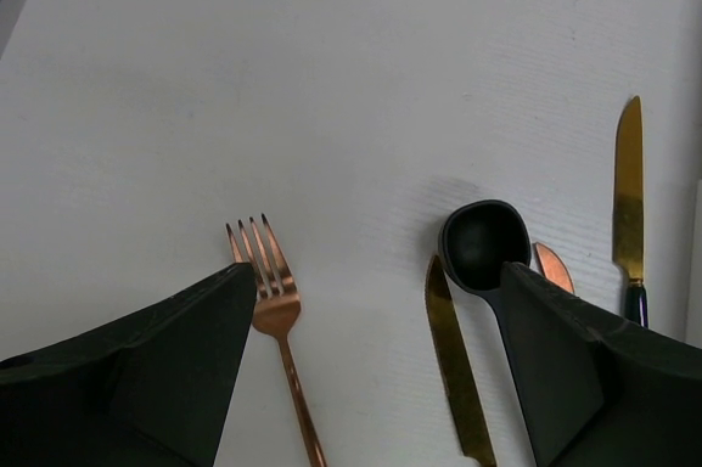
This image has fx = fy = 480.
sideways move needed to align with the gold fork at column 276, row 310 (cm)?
Left by 5.3 centimeters
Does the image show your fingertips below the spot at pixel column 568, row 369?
No
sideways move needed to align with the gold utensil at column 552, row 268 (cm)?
Right by 9.6 centimeters
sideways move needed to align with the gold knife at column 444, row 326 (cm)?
Right by 3.4 centimeters
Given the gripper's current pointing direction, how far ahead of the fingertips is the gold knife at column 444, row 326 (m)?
About 0.035 meters
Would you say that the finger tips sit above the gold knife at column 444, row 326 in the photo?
Yes
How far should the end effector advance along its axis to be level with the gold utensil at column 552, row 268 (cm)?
About 6.6 centimeters
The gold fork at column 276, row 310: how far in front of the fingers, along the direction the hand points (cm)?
About 3.6 centimeters
